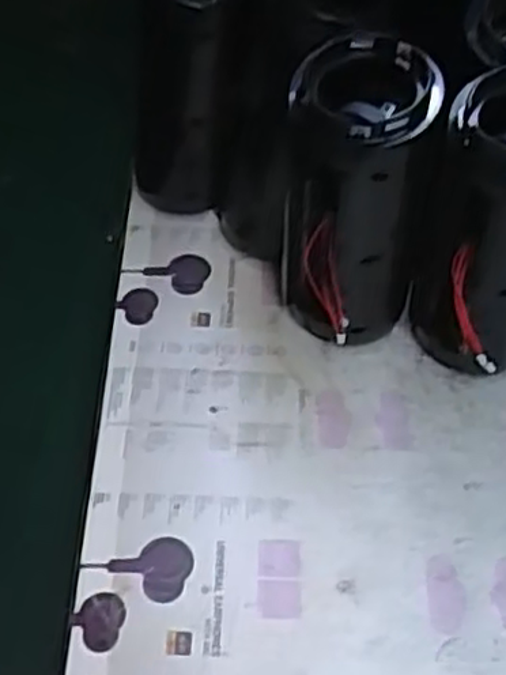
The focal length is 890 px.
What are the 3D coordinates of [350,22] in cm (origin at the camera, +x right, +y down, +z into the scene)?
(4.1, -13.4, 39.7)

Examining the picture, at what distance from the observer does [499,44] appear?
41.5 cm

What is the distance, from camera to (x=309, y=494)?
40.9 cm

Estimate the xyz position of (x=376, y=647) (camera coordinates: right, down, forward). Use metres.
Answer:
(0.051, 0.129, 0.363)

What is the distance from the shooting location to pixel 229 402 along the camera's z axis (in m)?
0.443

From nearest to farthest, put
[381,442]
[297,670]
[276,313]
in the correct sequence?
[297,670] < [381,442] < [276,313]

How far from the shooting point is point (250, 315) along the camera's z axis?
19.03 inches

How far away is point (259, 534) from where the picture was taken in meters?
0.396

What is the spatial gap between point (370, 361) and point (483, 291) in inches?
3.26

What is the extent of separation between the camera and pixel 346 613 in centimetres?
37.3

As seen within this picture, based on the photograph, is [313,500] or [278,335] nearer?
[313,500]

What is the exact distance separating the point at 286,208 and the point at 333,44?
0.404 feet

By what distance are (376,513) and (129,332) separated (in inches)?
6.38

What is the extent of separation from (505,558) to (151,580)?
0.514 feet

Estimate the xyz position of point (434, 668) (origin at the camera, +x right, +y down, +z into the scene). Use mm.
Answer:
(75, 136, 358)

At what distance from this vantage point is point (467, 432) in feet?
1.436

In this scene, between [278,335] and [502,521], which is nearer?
[502,521]

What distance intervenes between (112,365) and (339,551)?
152 mm

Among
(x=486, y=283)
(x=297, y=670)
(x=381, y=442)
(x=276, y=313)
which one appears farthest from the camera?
(x=276, y=313)

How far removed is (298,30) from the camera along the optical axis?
410mm

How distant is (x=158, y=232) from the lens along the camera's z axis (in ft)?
1.717

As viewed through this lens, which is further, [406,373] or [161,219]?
[161,219]

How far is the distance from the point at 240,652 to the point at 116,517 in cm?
8.5
